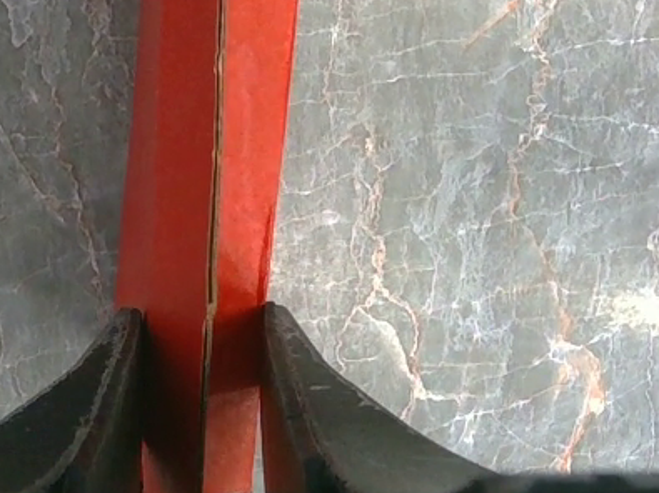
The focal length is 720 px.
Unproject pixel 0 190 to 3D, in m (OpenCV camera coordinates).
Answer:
(-0.093, -0.016, 0.193)

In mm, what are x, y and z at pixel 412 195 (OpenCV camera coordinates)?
(25, -16, 229)

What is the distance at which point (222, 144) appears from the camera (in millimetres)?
125

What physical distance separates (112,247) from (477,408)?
0.135 m

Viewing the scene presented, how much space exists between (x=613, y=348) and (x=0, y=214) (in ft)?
0.677

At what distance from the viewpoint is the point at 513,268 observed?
9.69 inches

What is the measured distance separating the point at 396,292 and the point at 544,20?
0.093 m

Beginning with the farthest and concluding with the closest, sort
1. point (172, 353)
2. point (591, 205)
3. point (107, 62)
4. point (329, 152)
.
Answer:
point (591, 205)
point (329, 152)
point (107, 62)
point (172, 353)

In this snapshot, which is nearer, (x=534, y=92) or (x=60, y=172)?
(x=60, y=172)

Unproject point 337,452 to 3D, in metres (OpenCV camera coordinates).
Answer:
(0.001, 0.022, 0.078)

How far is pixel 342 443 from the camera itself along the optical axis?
0.082 m

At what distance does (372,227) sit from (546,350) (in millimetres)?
77

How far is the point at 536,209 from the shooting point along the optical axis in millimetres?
243

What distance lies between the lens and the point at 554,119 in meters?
0.236

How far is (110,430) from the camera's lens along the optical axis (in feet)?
0.283

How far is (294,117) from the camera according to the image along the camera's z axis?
21.2cm

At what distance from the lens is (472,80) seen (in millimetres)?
225

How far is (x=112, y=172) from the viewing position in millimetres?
201

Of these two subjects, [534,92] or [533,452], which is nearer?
[534,92]

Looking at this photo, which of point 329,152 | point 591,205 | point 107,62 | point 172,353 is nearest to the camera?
point 172,353

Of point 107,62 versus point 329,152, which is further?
point 329,152
